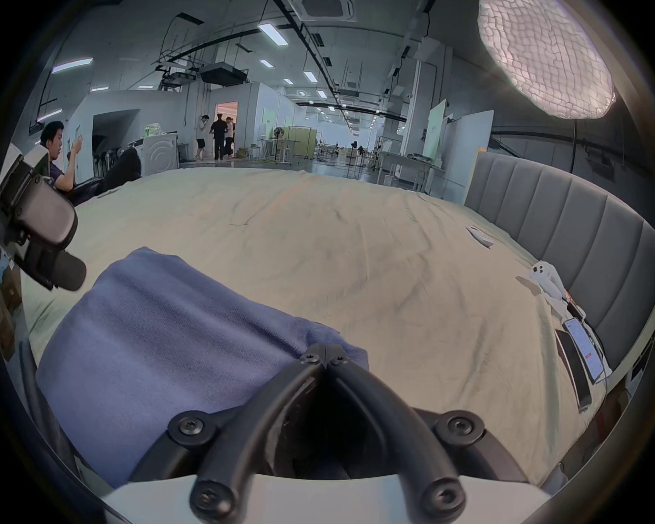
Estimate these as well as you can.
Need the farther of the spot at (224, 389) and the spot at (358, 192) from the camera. spot at (358, 192)
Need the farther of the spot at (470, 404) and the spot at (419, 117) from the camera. spot at (419, 117)
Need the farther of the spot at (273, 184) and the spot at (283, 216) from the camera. spot at (273, 184)
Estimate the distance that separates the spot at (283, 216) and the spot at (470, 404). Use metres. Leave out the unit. 0.391
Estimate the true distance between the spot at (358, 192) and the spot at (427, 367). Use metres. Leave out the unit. 0.630
